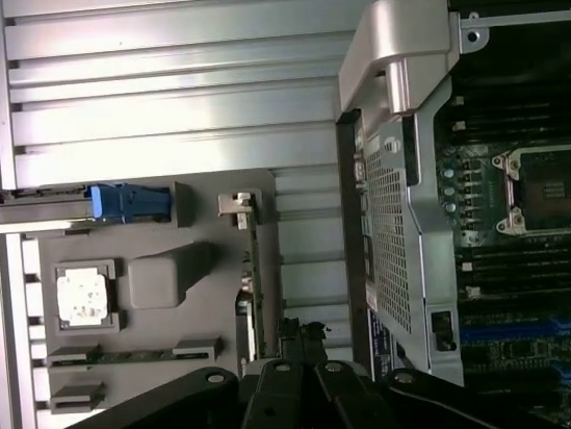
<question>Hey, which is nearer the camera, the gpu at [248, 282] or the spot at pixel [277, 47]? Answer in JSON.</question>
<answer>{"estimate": "gpu at [248, 282]"}</answer>
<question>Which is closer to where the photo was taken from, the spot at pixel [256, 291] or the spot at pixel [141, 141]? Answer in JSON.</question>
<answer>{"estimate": "spot at pixel [256, 291]"}</answer>
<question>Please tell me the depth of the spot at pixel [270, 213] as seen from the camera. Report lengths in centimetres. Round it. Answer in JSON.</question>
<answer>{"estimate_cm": 37}</answer>
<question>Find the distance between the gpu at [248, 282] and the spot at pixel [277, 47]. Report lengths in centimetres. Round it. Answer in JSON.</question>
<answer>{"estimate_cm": 22}</answer>
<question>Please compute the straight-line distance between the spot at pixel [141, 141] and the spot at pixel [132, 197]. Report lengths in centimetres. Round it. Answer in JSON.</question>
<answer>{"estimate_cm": 14}</answer>
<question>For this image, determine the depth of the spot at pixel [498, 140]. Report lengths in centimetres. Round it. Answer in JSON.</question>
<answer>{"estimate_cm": 35}</answer>
